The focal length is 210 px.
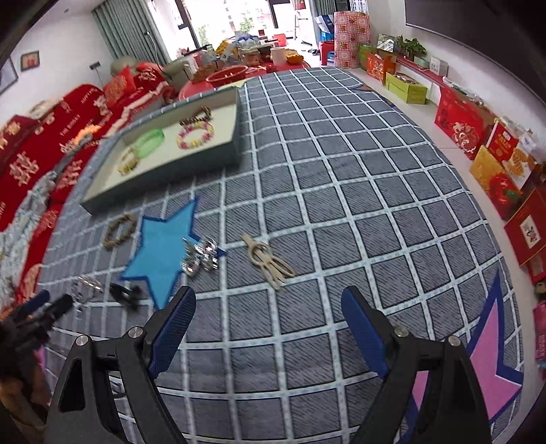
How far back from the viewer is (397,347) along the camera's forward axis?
0.061 meters

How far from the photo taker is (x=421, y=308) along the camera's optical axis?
0.405 feet

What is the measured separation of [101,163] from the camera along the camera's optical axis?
30.5cm

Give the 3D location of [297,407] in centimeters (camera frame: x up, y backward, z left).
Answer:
(-12.1, -10.9, -2.1)

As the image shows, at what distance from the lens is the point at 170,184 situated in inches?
9.99

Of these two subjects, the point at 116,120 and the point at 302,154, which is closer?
the point at 302,154

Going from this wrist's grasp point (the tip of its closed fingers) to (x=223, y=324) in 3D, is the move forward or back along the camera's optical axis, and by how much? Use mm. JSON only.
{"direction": "forward", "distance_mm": 23}

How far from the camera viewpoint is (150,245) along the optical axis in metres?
0.209

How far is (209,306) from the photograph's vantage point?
0.162 meters

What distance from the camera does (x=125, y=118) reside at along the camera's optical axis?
1123mm

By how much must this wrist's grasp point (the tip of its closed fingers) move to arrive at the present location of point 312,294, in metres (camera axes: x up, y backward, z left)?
(-0.009, -0.022, -0.033)

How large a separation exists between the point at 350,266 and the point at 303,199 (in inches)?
3.08

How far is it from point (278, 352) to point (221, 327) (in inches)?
1.92

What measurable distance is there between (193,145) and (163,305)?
0.228m

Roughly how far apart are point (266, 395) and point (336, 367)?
54 millimetres

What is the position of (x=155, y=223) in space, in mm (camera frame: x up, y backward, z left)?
(11, -223, 132)

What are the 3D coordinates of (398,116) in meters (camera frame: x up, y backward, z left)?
(0.181, -0.241, -0.203)

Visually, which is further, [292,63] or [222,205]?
[292,63]

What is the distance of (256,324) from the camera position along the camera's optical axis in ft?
0.483

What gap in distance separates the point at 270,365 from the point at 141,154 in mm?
377

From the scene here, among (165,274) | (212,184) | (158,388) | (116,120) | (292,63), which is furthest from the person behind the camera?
(116,120)

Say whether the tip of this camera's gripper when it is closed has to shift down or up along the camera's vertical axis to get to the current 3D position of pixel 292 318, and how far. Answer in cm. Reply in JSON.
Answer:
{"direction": "down", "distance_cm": 2.6}

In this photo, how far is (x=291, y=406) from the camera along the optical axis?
0.110 metres

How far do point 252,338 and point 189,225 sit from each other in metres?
0.129

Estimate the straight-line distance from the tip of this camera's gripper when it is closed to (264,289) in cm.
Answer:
3.3

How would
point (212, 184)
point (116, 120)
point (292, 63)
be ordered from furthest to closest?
point (116, 120)
point (292, 63)
point (212, 184)
